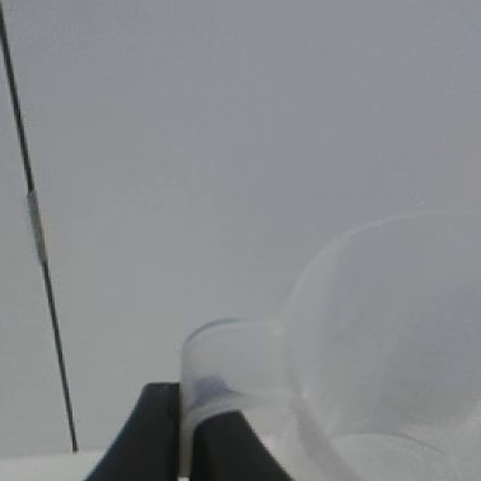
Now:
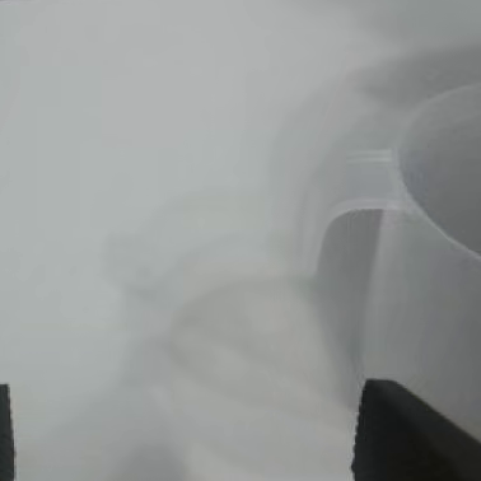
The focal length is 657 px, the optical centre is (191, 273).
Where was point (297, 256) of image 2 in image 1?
out of view
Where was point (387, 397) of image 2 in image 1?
on the gripper
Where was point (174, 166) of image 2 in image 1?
out of view
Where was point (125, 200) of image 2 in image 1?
out of view
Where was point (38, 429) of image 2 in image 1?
out of view
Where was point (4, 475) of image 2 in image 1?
on the gripper
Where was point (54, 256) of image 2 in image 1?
out of view
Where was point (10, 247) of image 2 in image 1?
out of view
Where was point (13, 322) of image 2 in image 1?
out of view
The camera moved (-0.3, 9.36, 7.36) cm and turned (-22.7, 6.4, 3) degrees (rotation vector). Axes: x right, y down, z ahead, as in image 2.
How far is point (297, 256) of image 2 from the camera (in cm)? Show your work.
Match in image 1: out of view, so can't triangulate
Estimated depth ≈ 24.5 cm
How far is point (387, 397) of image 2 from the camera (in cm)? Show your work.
Match in image 1: it moves with the camera, so can't triangulate
Estimated depth ≈ 11.0 cm
